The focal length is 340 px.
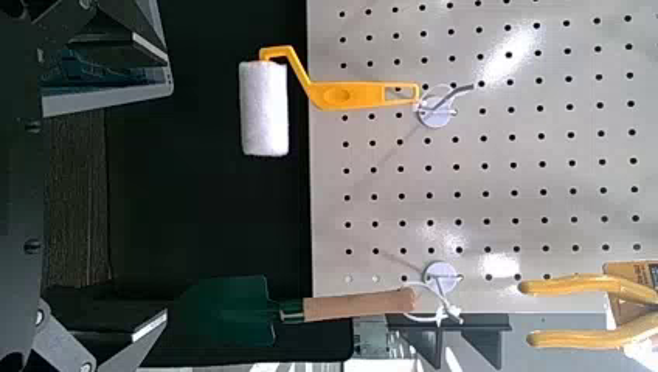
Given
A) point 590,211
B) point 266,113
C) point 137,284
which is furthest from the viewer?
point 137,284

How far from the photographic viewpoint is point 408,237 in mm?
354

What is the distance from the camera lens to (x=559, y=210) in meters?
0.340

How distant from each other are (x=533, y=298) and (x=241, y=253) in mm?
320

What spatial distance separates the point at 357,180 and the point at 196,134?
20.3 centimetres

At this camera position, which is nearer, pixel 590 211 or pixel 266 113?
pixel 266 113

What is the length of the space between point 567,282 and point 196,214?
37.4cm

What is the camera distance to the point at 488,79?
13.77 inches

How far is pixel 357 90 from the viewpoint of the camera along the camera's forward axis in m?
0.285

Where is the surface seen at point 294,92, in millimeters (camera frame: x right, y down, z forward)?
(-42, -112, 392)

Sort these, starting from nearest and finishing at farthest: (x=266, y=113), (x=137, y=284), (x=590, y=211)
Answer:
(x=266, y=113) < (x=590, y=211) < (x=137, y=284)

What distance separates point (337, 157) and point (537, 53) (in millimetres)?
235

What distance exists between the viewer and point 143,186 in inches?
15.96

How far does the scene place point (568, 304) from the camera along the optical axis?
338 mm

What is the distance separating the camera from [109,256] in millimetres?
406

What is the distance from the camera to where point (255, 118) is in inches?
11.41

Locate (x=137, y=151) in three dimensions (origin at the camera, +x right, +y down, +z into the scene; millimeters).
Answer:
(-236, -45, 408)

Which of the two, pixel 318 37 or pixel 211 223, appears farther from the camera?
pixel 211 223

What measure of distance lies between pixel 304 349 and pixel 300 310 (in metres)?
0.180

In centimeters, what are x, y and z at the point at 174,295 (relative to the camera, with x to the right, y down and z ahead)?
(-18.8, 12.9, 40.2)

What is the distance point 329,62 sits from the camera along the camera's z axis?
36.8 centimetres

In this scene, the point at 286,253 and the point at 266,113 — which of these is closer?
the point at 266,113

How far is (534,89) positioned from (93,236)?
0.521m
